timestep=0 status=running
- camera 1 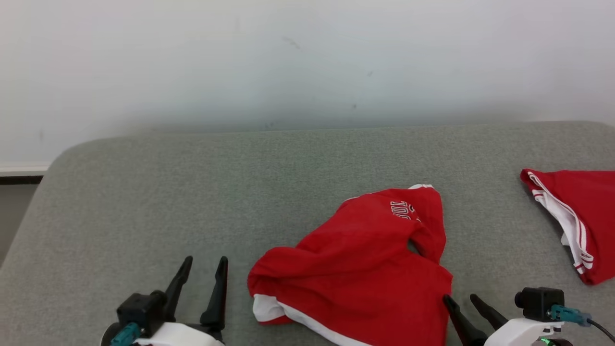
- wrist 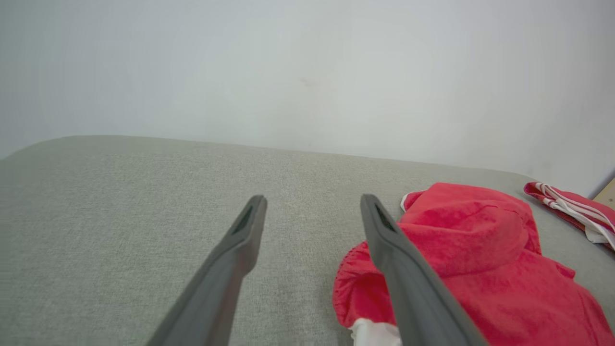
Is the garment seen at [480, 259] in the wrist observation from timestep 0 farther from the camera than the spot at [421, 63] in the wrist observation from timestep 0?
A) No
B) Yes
A
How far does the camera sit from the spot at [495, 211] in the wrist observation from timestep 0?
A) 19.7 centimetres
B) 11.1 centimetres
A
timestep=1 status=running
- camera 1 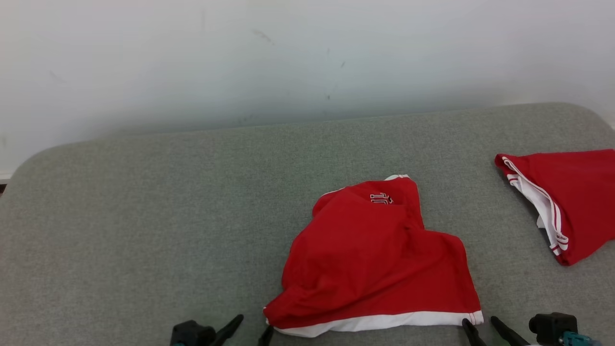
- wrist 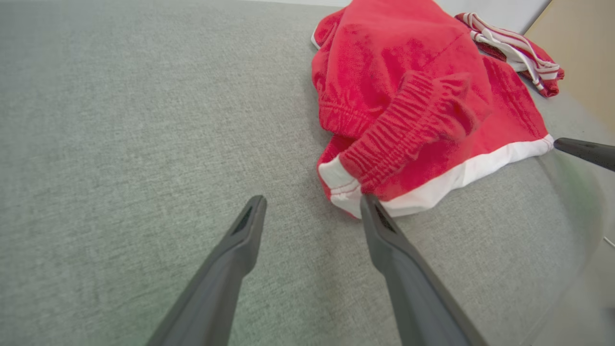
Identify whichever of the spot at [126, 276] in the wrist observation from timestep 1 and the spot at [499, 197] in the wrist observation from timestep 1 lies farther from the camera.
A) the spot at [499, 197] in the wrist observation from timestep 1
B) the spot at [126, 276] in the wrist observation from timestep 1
A
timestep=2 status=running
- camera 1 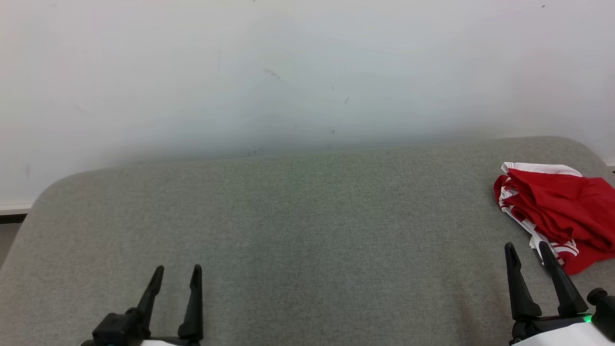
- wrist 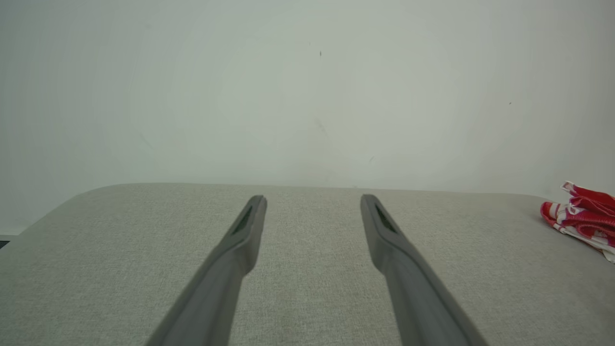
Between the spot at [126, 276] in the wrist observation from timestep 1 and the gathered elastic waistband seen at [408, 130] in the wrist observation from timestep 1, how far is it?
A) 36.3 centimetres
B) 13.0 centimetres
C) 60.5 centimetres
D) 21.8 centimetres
B
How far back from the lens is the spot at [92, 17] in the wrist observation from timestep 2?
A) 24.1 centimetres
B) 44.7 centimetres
B
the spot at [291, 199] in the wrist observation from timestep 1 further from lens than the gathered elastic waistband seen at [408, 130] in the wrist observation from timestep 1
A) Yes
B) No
A
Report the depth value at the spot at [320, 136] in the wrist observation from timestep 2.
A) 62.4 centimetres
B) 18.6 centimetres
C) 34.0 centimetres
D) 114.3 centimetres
A
